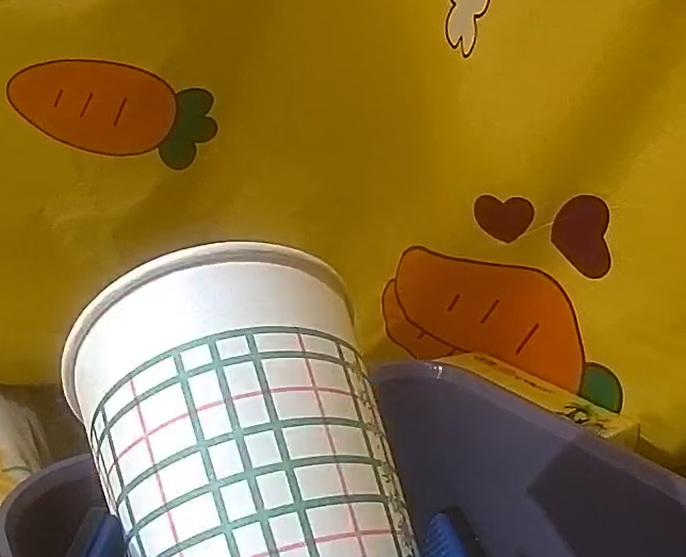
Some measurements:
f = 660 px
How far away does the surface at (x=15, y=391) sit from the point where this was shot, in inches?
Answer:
Maybe 19.3 in.
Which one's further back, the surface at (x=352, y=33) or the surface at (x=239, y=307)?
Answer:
The more distant is the surface at (x=352, y=33).
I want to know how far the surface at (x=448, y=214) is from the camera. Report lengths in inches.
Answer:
Roughly 16.1 in from the viewpoint.
